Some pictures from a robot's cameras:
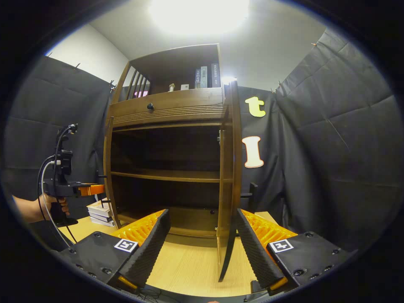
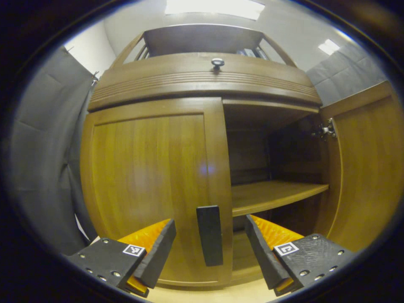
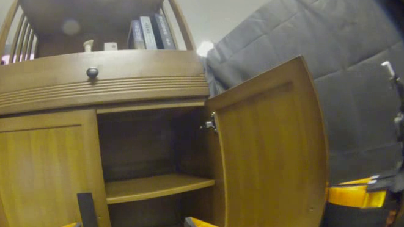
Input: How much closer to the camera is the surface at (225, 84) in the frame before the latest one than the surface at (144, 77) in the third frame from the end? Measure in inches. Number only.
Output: 23.2
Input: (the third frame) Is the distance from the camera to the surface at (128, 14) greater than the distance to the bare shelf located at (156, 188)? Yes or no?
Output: Yes.
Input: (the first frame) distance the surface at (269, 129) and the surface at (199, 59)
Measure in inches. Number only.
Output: 37.3
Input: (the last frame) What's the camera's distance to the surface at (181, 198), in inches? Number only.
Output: 29.8
